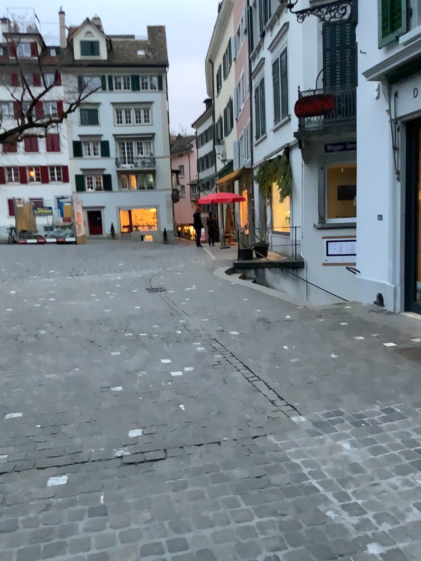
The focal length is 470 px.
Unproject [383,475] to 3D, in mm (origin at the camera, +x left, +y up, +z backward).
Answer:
(-887, -1025, -2369)

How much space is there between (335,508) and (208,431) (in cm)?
100

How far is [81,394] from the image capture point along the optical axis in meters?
3.59

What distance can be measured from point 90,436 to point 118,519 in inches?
34.9

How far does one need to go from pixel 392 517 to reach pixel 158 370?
96.8 inches

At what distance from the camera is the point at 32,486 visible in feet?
7.63

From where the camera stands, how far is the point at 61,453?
105 inches

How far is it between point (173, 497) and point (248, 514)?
37cm

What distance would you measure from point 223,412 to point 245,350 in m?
1.47

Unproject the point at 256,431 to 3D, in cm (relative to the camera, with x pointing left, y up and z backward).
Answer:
(-30, -99, -292)

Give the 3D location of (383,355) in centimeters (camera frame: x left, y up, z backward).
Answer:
(-160, -74, -427)

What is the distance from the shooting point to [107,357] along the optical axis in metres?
4.53

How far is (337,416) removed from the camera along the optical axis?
310cm

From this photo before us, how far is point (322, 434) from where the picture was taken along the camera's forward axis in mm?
2861

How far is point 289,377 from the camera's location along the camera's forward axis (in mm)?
3904

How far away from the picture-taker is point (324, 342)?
4.82m

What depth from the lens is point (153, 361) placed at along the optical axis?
439 centimetres
